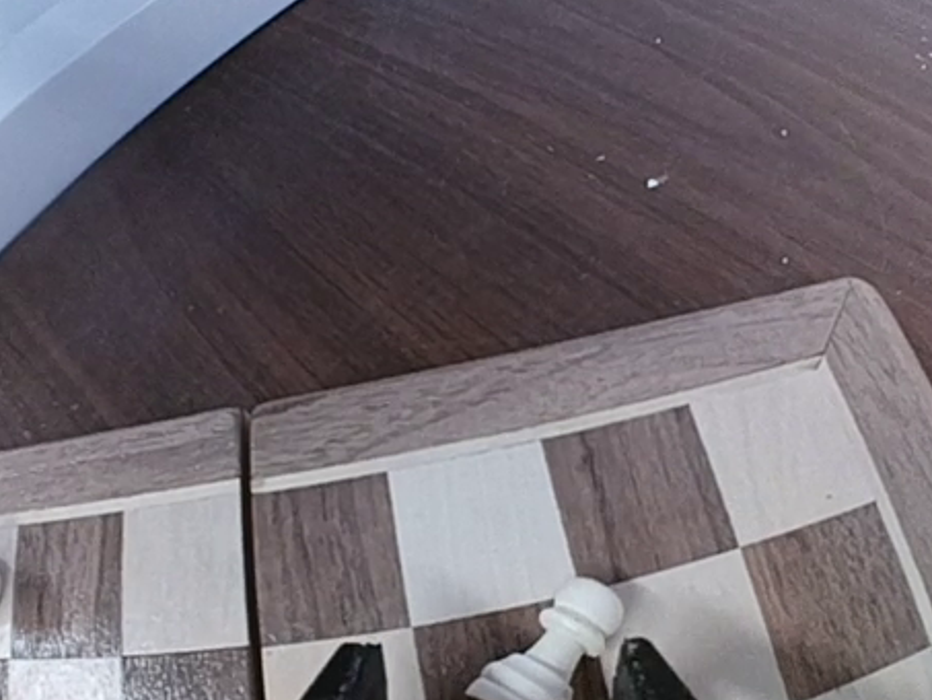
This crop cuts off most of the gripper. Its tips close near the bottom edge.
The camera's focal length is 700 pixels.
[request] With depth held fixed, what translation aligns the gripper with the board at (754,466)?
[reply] right by 0.049 m, up by 0.009 m
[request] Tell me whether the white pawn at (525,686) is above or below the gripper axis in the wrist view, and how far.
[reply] down by 0.004 m
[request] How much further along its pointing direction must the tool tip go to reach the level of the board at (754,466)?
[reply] around 0.038 m
